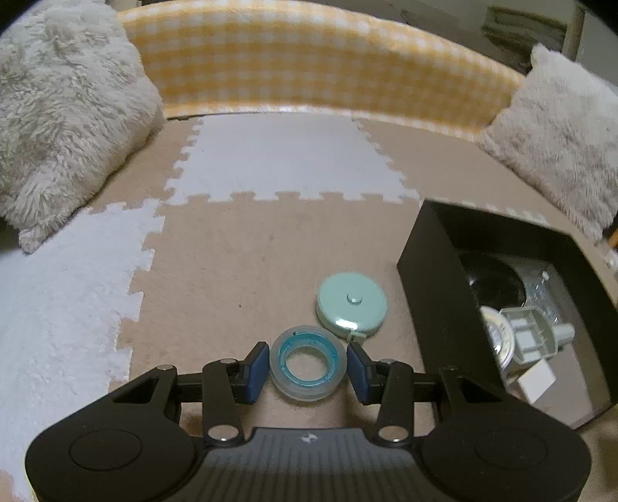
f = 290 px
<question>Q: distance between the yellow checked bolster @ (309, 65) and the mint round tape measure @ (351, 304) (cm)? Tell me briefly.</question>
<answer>roughly 44.2 centimeters</answer>
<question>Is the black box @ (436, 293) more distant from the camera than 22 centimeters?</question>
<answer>No.</answer>
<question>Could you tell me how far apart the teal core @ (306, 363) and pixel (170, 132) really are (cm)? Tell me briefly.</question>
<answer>About 43.1 centimeters.</answer>
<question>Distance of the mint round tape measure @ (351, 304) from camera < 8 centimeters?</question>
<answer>No.</answer>
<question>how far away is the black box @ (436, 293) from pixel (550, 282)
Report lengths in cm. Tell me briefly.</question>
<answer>It's about 19.3 centimeters.</answer>
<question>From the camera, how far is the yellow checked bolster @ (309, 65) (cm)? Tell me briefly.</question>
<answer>About 39.7 centimeters.</answer>
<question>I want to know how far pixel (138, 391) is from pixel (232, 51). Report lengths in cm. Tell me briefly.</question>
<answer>Looks like 50.6 centimeters.</answer>
